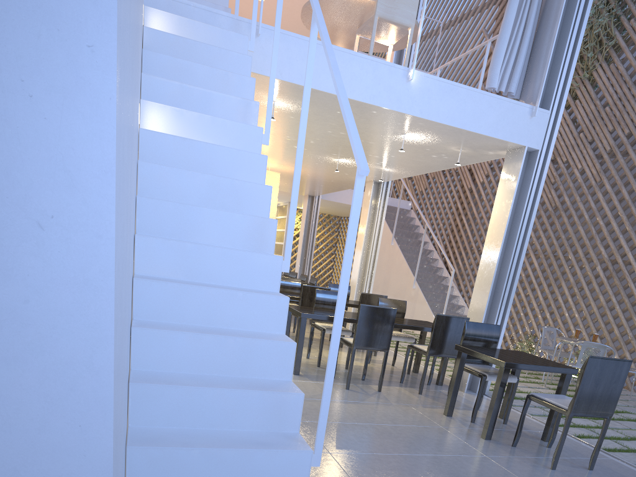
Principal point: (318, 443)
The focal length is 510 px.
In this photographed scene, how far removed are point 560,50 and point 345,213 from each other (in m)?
5.11

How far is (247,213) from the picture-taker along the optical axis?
1473 millimetres

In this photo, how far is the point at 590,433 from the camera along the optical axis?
95.0 inches

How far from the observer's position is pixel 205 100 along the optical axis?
1.62 m

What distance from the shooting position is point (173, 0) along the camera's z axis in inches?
73.2

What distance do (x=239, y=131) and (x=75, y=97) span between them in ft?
4.55

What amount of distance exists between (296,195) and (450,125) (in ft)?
4.74

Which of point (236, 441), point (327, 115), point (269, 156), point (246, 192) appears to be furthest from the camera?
point (269, 156)

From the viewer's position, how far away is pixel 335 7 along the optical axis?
8.05 ft

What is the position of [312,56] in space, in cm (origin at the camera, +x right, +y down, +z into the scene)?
(-1, -91, 120)

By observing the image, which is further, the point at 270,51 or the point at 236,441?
the point at 270,51

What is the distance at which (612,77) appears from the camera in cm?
393

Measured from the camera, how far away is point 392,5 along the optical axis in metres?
2.20

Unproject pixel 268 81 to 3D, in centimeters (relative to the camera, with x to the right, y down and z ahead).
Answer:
(-20, -148, 209)

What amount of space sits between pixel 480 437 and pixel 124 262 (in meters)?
1.70

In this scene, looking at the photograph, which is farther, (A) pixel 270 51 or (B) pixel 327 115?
(B) pixel 327 115

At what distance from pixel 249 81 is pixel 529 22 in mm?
1511

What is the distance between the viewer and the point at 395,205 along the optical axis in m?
6.22

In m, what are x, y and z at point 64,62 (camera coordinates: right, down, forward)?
(-0.19, -0.29, 0.38)

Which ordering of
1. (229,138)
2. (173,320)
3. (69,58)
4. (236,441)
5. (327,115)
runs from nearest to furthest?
1. (69,58)
2. (236,441)
3. (173,320)
4. (229,138)
5. (327,115)

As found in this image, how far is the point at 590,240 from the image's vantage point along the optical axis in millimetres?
4179

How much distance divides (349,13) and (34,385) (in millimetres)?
2914

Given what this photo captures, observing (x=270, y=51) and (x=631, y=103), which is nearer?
(x=270, y=51)
